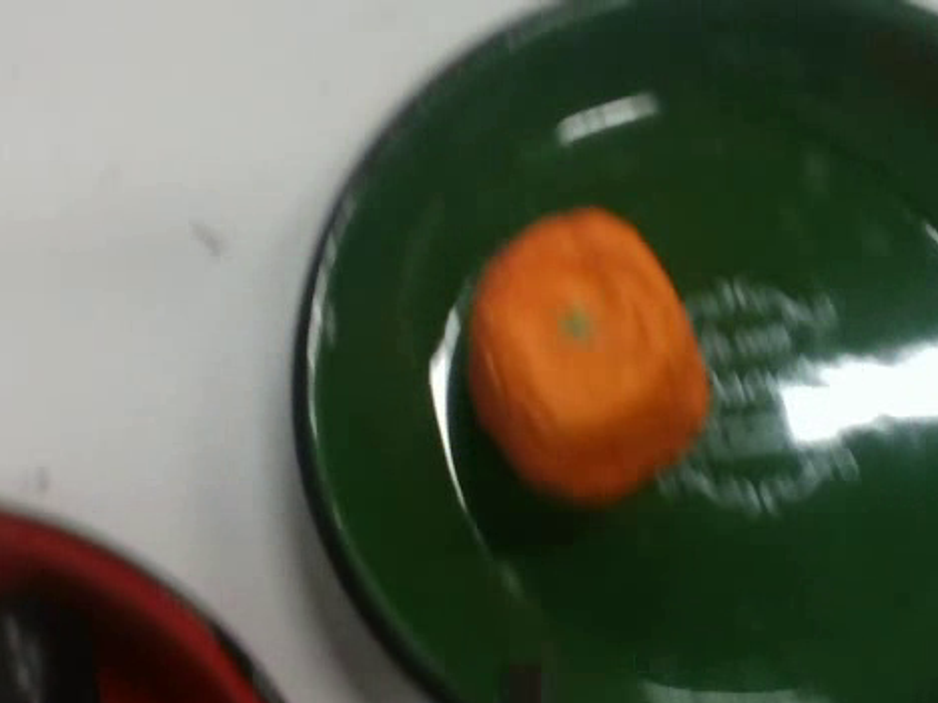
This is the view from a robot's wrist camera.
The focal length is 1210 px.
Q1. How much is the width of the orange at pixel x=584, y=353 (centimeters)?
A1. 5.7 cm.

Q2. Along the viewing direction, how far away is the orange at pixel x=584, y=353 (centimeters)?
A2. 28.5 cm.

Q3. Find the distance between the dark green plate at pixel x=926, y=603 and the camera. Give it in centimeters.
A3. 31.3 cm.

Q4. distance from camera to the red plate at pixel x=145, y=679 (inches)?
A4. 11.5 in.

